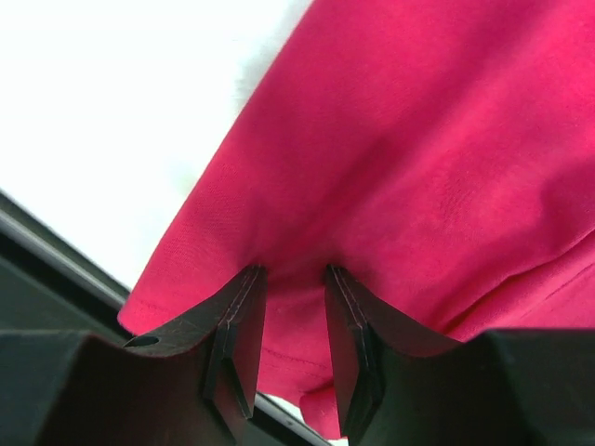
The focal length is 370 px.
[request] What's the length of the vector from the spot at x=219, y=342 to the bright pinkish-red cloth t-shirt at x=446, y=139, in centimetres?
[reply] Straight-line distance, the spot at x=219, y=342 to the bright pinkish-red cloth t-shirt at x=446, y=139: 9.3 centimetres.
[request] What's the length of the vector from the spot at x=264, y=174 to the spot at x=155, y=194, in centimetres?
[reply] Straight-line distance, the spot at x=264, y=174 to the spot at x=155, y=194: 4.6 centimetres.
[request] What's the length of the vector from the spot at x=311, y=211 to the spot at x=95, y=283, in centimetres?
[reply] Straight-line distance, the spot at x=311, y=211 to the spot at x=95, y=283: 10.8 centimetres.
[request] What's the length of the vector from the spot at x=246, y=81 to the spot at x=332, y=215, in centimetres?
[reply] Straight-line distance, the spot at x=246, y=81 to the spot at x=332, y=215: 5.4 centimetres.
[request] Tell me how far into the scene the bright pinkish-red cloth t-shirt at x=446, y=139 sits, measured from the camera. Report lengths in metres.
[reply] The bright pinkish-red cloth t-shirt at x=446, y=139 lies at roughly 0.118 metres from the camera.
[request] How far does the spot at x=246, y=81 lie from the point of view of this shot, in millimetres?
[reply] In camera coordinates, the spot at x=246, y=81 has a depth of 118 millimetres.
